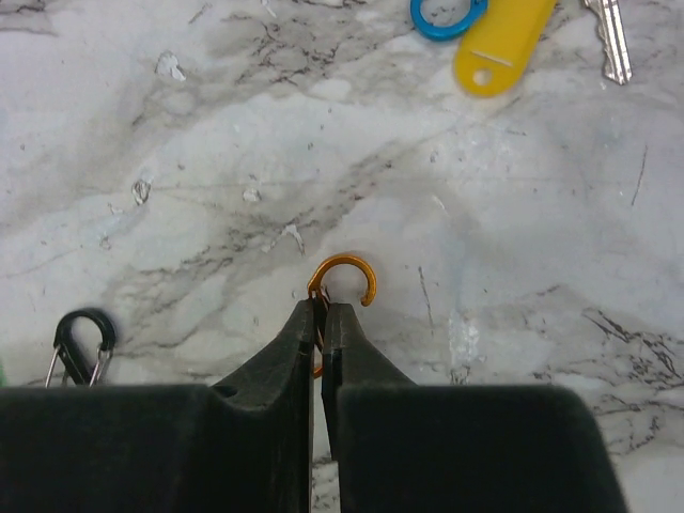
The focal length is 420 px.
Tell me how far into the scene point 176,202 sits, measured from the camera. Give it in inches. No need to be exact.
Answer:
6
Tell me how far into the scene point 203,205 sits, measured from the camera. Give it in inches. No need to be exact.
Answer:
6
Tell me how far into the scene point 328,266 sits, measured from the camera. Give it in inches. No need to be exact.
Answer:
6
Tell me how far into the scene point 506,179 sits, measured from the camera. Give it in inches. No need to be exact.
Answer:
6
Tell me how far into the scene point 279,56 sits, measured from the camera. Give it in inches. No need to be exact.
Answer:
6
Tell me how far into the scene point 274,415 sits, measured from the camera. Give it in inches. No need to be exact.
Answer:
2
